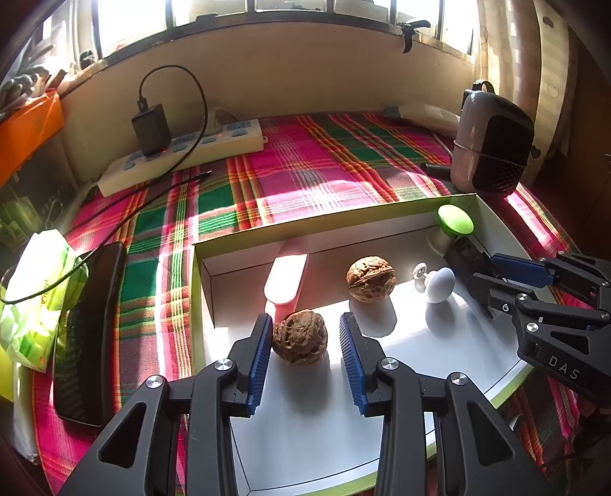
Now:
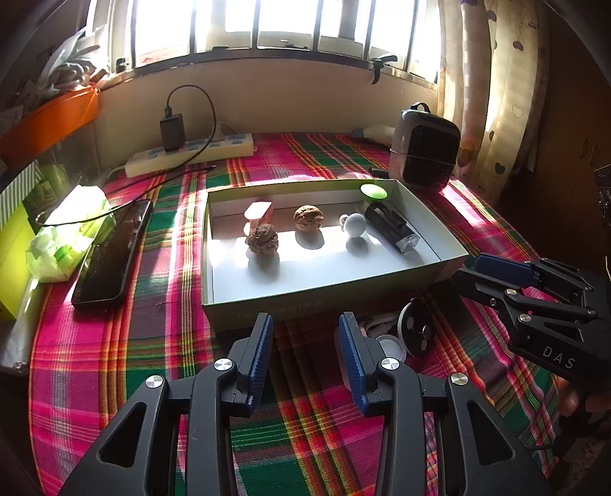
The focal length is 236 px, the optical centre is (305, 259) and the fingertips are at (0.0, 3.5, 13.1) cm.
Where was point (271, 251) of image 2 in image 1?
[314, 364]
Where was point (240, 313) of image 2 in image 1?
out of view
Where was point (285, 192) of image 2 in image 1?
[326, 228]
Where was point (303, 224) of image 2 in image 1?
[365, 295]
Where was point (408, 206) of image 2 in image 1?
[491, 235]
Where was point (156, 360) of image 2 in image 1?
out of view
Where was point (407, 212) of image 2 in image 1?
[489, 243]
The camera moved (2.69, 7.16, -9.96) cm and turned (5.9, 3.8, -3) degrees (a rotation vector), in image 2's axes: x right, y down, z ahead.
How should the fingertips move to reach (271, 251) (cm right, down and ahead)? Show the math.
Same point in image 1: (314, 364)
Lens distortion: small
Without the rotation = (314, 364) rotated by (-5.9, -3.8, 3) degrees = (292, 395)
Parallax in y = 395 - 251 = 144 px
Pixels from centre = 395 - 259 = 136 px
Depth = (focal length · move down - pixels from centre · move ahead) / parallax = (236 · 7.16 - 136 · (-9.96)) / 144 = (1689.76 - (-1354.56)) / 144 = 3044.32 / 144 = 21.1 cm
Right of the camera = (x - centre x) · depth / focal length = (271 - 305) · 21.1 / 236 = -3.0 cm
Down from the camera = (y - centre y) · depth / focal length = (251 - 259) · 21.1 / 236 = -0.7 cm
From the fingertips = (right, down, depth) - fingertips = (-3.0, -0.7, 21.1) - (0.0, 3.5, 13.1) = (-3.0, -4.2, 8.0) cm
Would closing now pinch that exact spot? no
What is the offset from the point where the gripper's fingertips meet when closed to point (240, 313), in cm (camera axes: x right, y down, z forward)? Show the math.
Same point in image 1: out of view, so can't triangulate
Depth by eye ≈ 14.8 cm
Right of the camera ≈ -4.3 cm
Down from the camera ≈ 3.6 cm
From the fingertips = (right, down, depth) - fingertips = (-4.3, 3.6, 14.8) - (0.0, 3.5, 13.1) = (-4.3, 0.1, 1.7) cm
Would closing now pinch that exact spot? no
